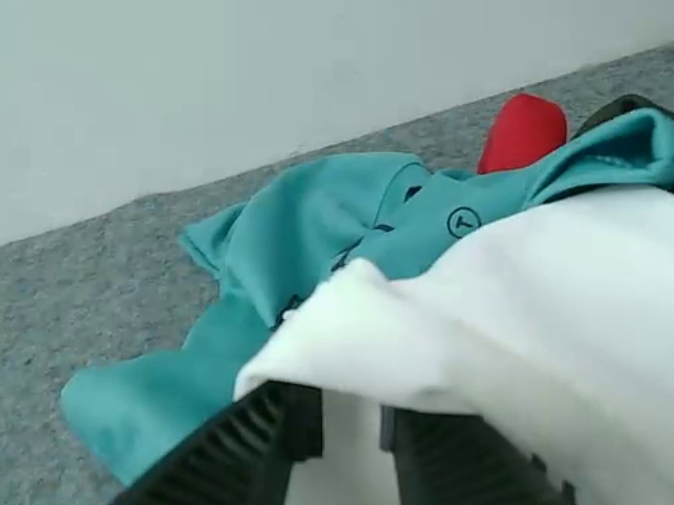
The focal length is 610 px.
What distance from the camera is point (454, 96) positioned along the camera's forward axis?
1.302 feet

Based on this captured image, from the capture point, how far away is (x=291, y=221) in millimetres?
291

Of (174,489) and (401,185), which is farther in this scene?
(401,185)

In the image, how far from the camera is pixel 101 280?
346mm

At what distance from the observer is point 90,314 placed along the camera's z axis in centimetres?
33.0

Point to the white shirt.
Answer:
[570,318]

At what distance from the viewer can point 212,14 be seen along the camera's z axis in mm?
336

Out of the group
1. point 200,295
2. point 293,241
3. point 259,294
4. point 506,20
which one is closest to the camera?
point 259,294

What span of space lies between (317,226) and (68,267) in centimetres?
16.8

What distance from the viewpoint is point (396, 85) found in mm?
383

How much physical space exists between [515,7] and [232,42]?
168mm

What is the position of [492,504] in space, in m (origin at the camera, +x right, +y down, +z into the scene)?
(0.022, 0.035, 0.084)

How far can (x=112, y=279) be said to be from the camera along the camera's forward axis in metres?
0.344

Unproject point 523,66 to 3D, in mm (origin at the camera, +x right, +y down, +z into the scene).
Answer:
(120, -119, 394)

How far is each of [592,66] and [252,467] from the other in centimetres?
40.4

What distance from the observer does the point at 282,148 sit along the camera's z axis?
395mm

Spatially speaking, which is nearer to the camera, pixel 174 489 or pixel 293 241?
pixel 174 489

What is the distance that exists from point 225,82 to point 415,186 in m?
0.142

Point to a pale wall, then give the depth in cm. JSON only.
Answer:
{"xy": [262, 47], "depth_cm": 35.3}
